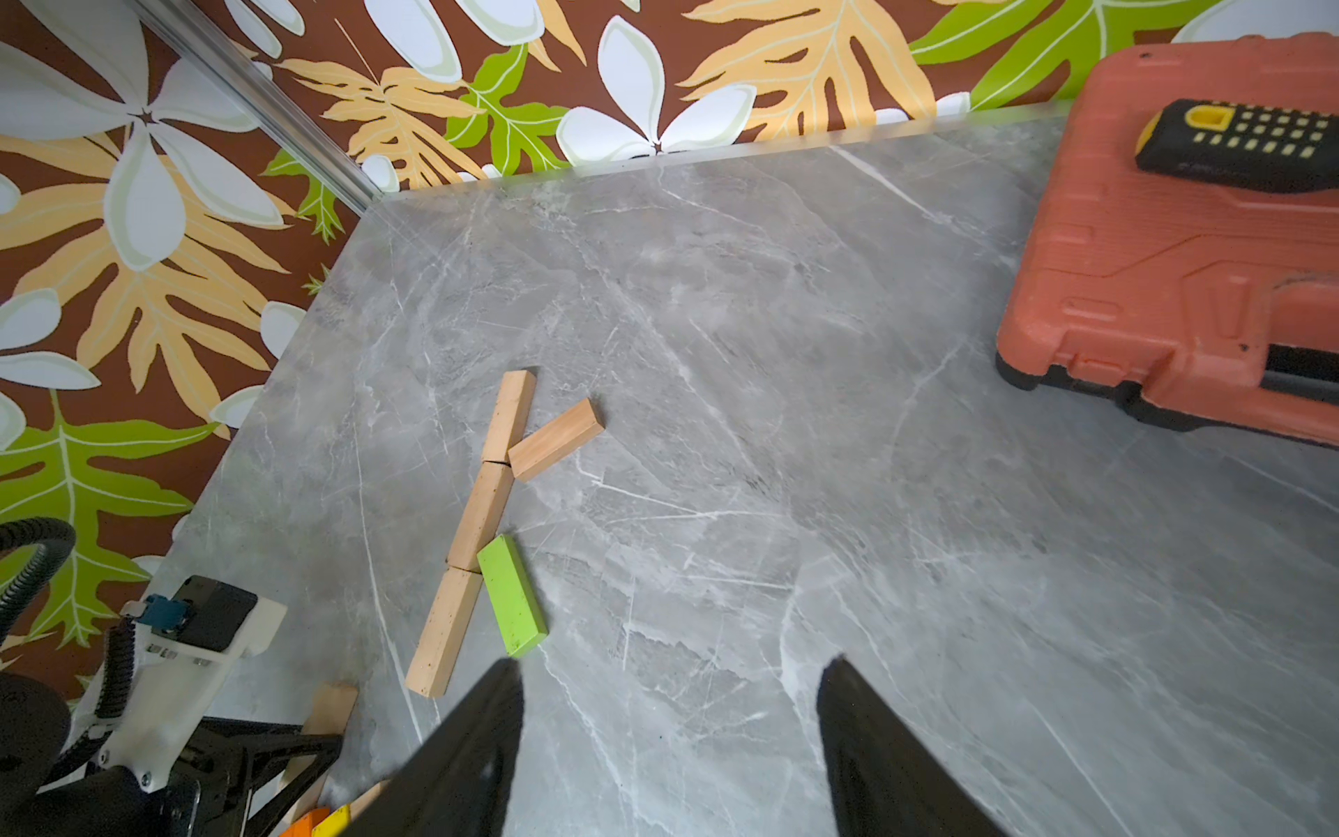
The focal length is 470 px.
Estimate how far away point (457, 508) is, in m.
0.38
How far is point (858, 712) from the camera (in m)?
0.08
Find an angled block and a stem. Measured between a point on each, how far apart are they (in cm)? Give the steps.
Angled block: pixel (556, 438), depth ≈ 35.5 cm
Stem: pixel (482, 515), depth ≈ 35.0 cm
Gap across the image ≈ 7.6 cm
Depth gap = 35.5 - 35.0 = 0.5 cm
Straight-line distance = √(gap across the image² + depth gap²) = √(7.6² + 0.5²) = 7.6 cm
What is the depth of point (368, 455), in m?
0.45
